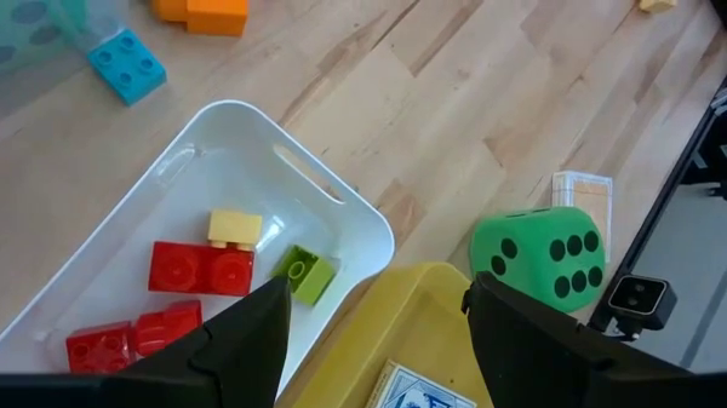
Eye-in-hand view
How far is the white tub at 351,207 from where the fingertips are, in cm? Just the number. 14.7
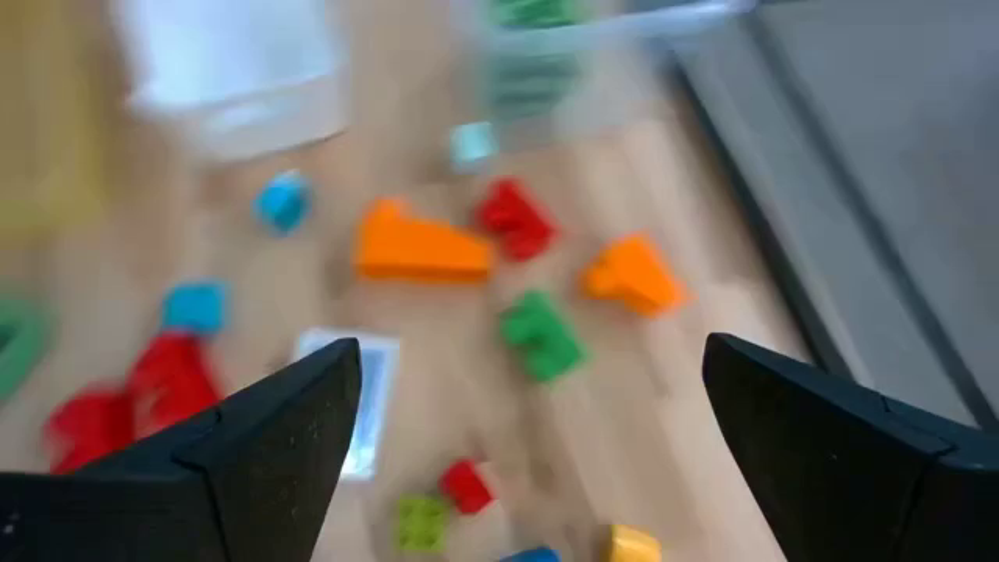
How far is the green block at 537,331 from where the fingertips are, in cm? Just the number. 25.5
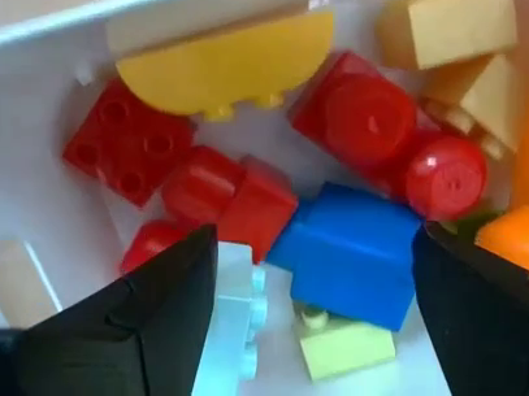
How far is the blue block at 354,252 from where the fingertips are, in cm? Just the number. 2.4
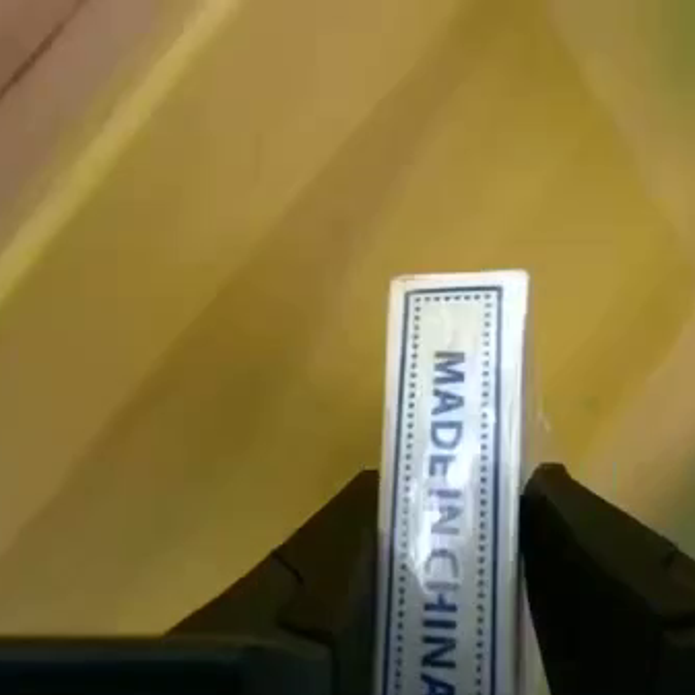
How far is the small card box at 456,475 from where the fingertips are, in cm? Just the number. 2.8
